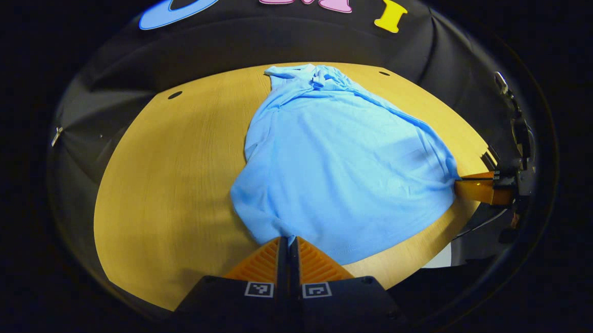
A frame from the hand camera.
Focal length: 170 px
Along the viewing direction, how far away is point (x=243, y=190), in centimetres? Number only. 16.0
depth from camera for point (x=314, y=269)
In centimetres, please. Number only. 8.3
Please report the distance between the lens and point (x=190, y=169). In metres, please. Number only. 0.194
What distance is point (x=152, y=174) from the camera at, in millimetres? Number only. 184
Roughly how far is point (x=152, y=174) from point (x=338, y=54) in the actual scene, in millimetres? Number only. 776
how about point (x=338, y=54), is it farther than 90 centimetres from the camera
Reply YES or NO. NO.
